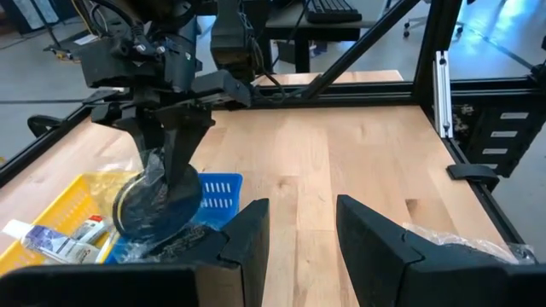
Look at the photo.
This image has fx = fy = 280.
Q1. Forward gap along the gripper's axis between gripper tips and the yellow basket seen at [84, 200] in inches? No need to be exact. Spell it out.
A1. nine inches

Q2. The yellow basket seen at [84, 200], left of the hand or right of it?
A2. left

